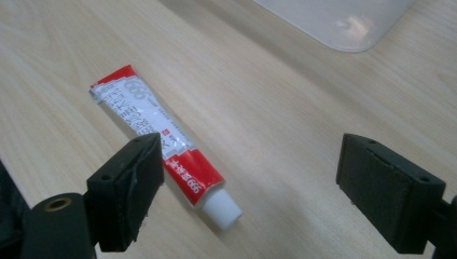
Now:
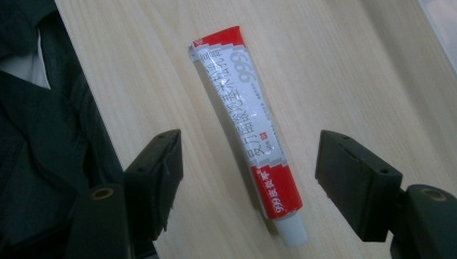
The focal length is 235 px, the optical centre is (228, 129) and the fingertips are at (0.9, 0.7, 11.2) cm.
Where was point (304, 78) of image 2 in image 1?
[198, 83]
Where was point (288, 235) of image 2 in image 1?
[219, 216]
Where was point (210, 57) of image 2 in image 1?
[106, 91]
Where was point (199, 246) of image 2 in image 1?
out of view
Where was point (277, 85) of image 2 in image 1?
[177, 97]
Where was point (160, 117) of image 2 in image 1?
[74, 158]
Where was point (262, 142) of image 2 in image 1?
[165, 137]
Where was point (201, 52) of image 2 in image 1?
[97, 90]
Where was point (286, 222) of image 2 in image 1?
[211, 202]
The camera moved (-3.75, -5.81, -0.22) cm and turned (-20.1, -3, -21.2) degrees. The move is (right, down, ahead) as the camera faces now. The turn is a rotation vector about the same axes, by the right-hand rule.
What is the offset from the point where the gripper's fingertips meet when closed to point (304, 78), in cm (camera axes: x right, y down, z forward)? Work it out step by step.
Same point in image 1: (198, 83)
Lens distortion: small
With the camera's turn undone = (198, 83) rotated by (20.1, 3, 21.2) degrees = (245, -18)
Disparity in y = -18 − 78 = -96 px
Pixels from centre = -18 − 129 = -147 px
Depth = (focal length × move down − pixels from centre × move ahead) / disparity = (235 × (-5.81) − (-147) × (-0.22)) / (-96) = (-1365.35 − 32.34) / (-96) = -1397.69 / (-96) = 14.6 cm
Right of the camera = (x − centre x) × depth / focal length = (304 − 228) × 14.6 / 235 = 4.7 cm
Down from the camera = (y − centre y) × depth / focal length = (78 − 129) × 14.6 / 235 = -3.2 cm
From the fingertips = (right, down, depth) − fingertips = (4.7, -3.2, 14.6) − (0.9, 0.7, 11.2) = (3.8, -3.9, 3.4) cm
Between the fingers? no
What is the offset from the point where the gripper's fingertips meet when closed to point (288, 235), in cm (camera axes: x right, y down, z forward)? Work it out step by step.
Same point in image 1: (219, 216)
Lens distortion: small
With the camera's turn undone = (219, 216) rotated by (20.1, 3, 21.2) degrees = (217, 125)
Disparity in y = 125 − 235 = -110 px
Pixels from centre = 125 − 129 = -4 px
Depth = (focal length × move down − pixels from centre × move ahead) / disparity = (235 × (-5.81) − (-4) × (-0.22)) / (-110) = (-1365.35 − 0.88) / (-110) = -1366.23 / (-110) = 12.4 cm
Right of the camera = (x − centre x) × depth / focal length = (288 − 228) × 12.4 / 235 = 3.2 cm
Down from the camera = (y − centre y) × depth / focal length = (235 − 129) × 12.4 / 235 = 5.6 cm
From the fingertips = (right, down, depth) − fingertips = (3.2, 5.6, 12.4) − (0.9, 0.7, 11.2) = (2.3, 4.9, 1.2) cm
Between the fingers? no
